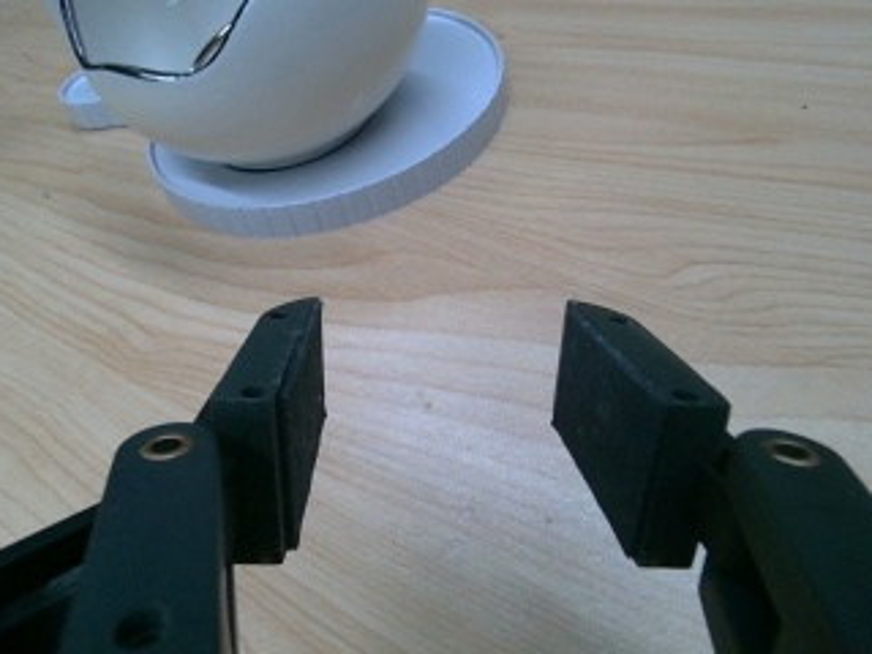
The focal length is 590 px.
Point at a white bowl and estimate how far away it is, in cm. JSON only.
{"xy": [243, 80], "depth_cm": 18.2}
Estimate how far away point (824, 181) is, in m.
0.198
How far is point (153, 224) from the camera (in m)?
0.258
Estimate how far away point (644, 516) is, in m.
0.078
